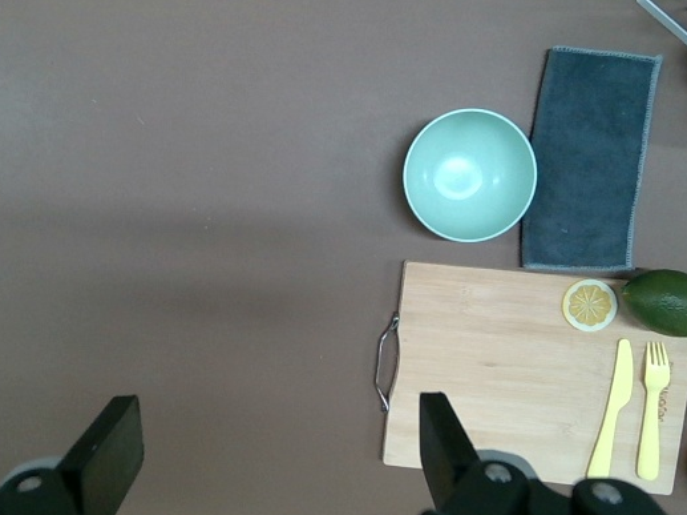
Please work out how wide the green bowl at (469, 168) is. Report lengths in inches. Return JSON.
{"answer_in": 5.2}
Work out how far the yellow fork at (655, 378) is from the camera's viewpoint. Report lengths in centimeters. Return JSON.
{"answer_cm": 56.5}
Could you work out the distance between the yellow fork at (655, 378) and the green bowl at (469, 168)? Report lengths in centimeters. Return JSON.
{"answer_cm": 31.4}
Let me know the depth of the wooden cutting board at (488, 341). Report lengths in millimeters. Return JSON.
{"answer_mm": 569}
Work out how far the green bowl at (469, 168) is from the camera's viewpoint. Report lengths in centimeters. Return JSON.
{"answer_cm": 55.3}
